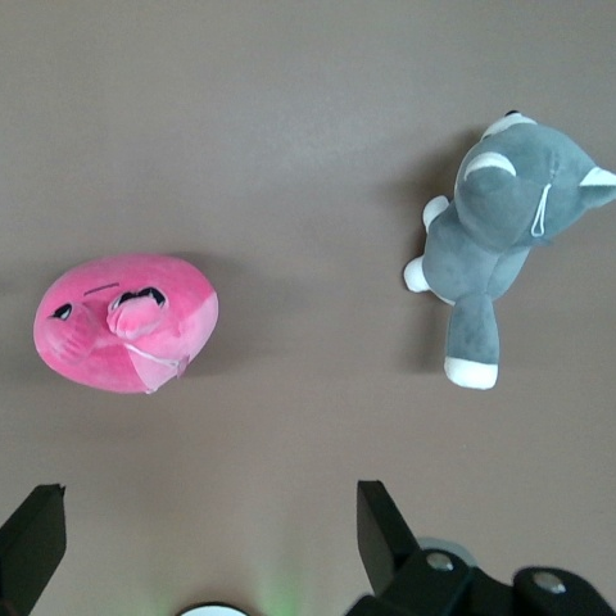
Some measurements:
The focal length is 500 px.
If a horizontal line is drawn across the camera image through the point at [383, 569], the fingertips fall above it.
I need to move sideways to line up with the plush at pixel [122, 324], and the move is 8.6 cm to the left.
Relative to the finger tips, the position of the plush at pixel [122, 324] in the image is higher.
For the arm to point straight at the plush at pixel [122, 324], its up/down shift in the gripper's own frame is 2.0 cm up.
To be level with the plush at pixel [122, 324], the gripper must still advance 24.6 cm.
